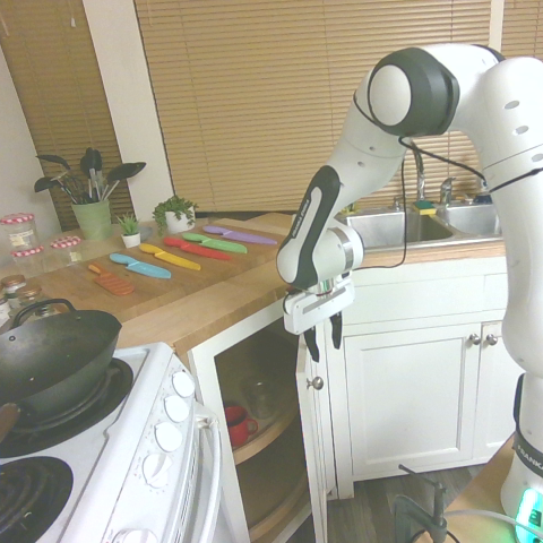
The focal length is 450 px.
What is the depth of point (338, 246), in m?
0.854
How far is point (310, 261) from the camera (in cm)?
80.8
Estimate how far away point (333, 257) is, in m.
0.844
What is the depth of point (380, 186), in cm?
74.1
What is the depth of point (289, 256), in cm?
82.1
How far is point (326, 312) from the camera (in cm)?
101.5
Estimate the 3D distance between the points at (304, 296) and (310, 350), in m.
0.144
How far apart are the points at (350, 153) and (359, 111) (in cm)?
6.6
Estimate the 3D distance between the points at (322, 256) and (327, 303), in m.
0.210
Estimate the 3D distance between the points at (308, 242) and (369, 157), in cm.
18.3
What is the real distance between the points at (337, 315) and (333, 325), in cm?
3.2
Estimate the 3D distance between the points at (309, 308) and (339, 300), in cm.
9.4
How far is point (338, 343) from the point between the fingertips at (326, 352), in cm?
3.8
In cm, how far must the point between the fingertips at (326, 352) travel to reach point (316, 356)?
4.6
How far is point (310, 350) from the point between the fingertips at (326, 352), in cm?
5.3
